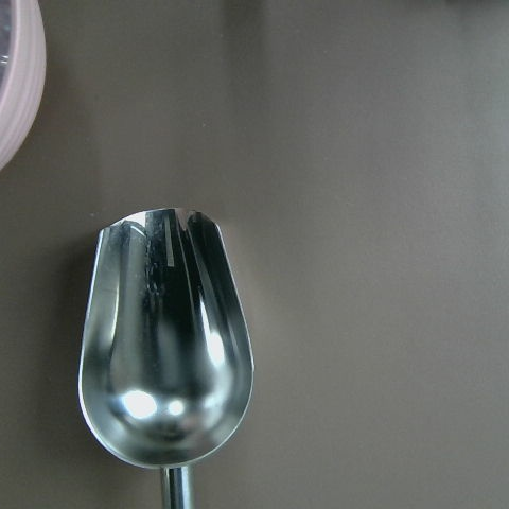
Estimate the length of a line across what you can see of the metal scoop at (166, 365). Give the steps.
Actual size ≈ 15.1 cm
Edges: (155, 466), (184, 210)
Apparent size = √((184 − 155)² + (466 − 210)²) = 258 px
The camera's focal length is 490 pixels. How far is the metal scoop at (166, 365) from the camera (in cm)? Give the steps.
Distance from the camera = focal length × actual size / apparent size = 490 × 15.1 / 258 = 28.7 cm
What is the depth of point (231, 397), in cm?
29.3
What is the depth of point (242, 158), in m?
0.31
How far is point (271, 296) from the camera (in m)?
0.32
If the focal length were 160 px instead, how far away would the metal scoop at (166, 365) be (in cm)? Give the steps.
Distance from the camera = focal length × actual size / apparent size = 160 × 15.1 / 258 = 9.4 cm
